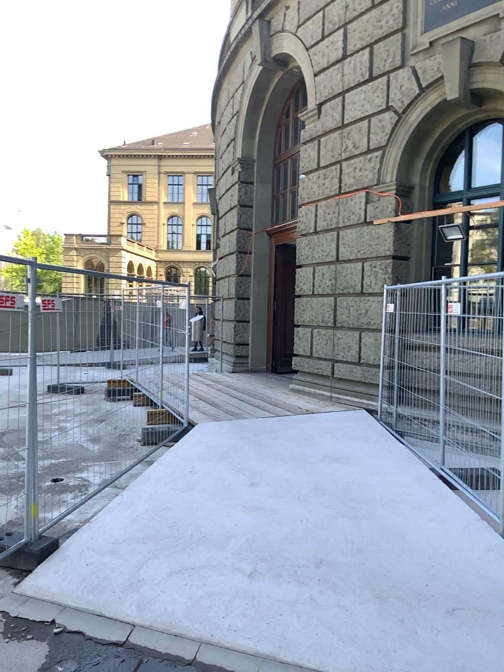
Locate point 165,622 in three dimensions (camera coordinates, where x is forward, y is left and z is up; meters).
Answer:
(2.93, 0.45, -1.54)

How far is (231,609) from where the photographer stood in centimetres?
304

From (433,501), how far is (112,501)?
2569 mm

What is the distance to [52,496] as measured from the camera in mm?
4645

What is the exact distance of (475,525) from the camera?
4117mm

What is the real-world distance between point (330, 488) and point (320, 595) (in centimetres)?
161

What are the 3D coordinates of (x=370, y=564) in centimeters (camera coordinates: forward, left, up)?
(349, -75, -147)

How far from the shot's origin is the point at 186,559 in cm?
354

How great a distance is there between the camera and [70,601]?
3.05m

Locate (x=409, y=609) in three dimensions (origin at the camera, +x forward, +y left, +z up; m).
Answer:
(3.03, -0.86, -1.52)

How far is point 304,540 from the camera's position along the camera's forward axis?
3801 millimetres

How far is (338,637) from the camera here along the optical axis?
2.80 metres

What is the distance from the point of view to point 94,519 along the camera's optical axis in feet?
13.4

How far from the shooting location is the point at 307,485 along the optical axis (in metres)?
4.77
